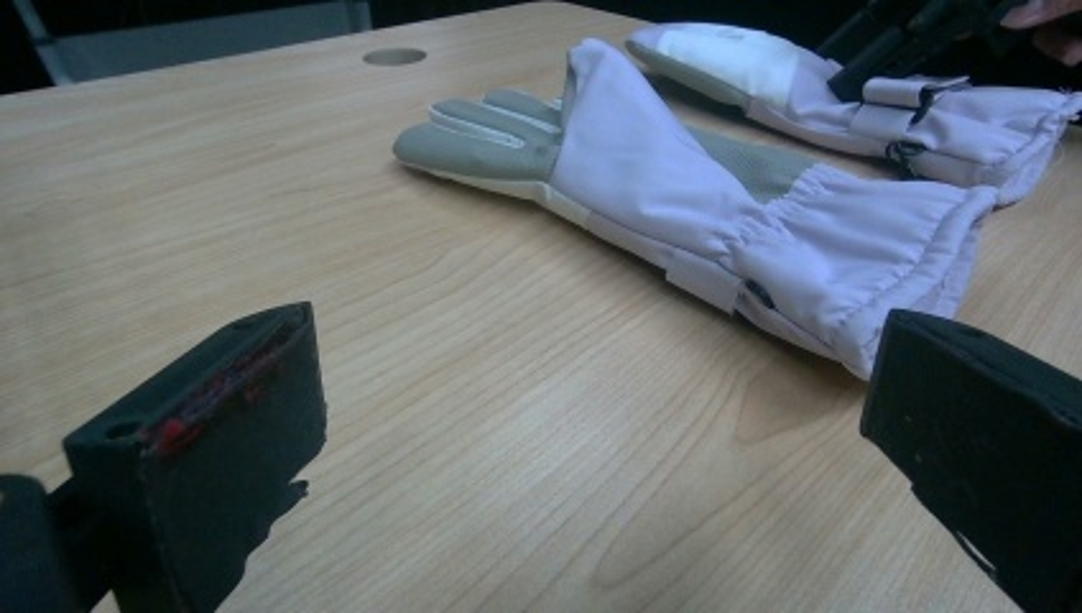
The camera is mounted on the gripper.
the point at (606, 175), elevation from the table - 31 millimetres.
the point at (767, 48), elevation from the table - 37 millimetres.
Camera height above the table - 127 millimetres.
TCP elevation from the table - 51 millimetres.
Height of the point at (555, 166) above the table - 27 millimetres.
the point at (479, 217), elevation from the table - 0 millimetres.
